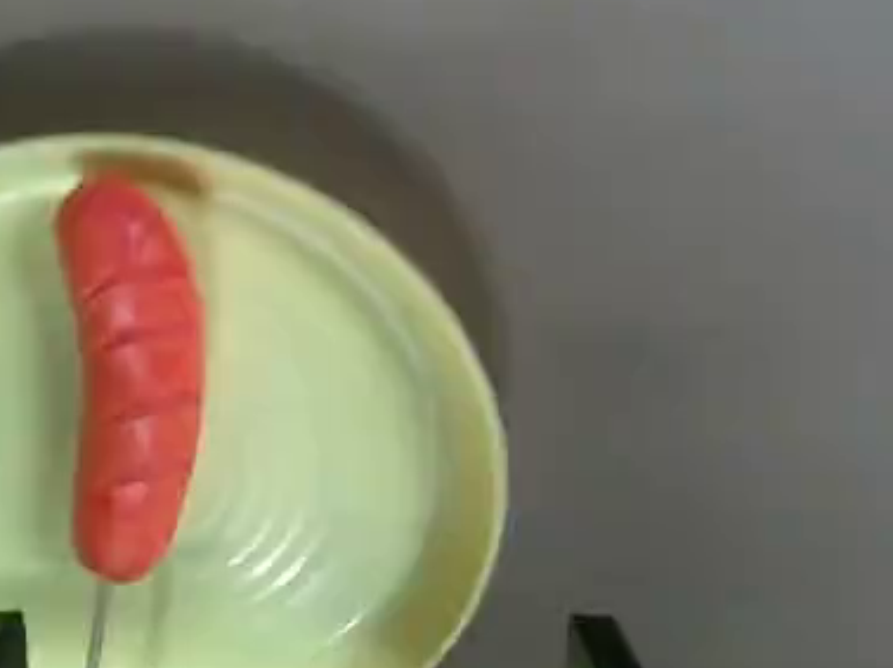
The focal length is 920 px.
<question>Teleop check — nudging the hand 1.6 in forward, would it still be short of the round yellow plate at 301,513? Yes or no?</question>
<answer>Yes.</answer>
